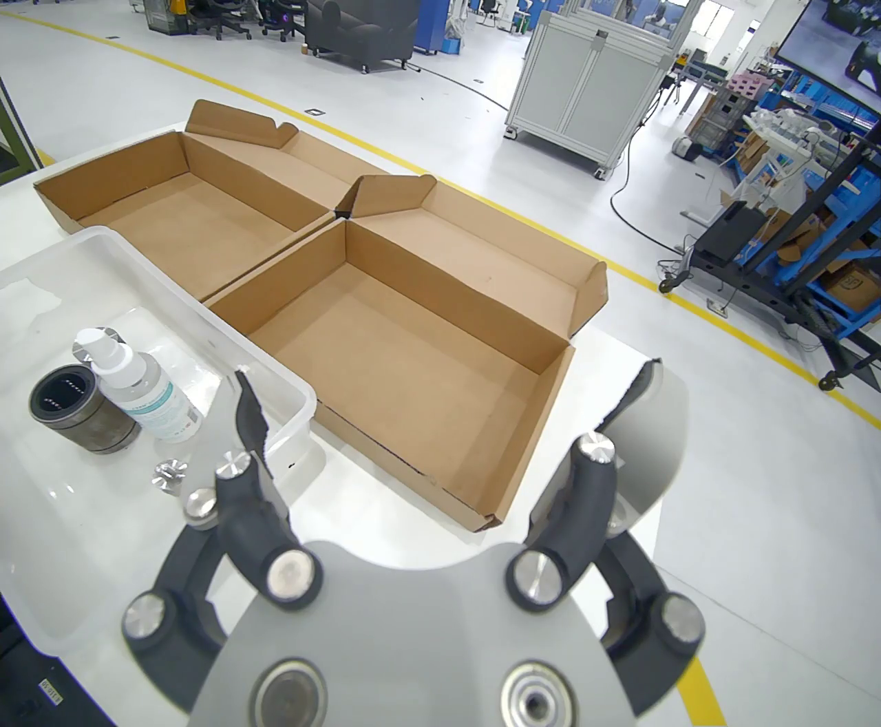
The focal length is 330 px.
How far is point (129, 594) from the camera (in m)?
0.224
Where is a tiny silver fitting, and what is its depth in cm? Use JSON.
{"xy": [167, 474], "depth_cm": 25.7}
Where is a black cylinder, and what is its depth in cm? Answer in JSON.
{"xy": [76, 409], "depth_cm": 23.1}
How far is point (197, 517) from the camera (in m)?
0.077
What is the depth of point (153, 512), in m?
0.259
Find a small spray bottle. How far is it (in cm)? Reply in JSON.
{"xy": [139, 390], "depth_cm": 22.9}
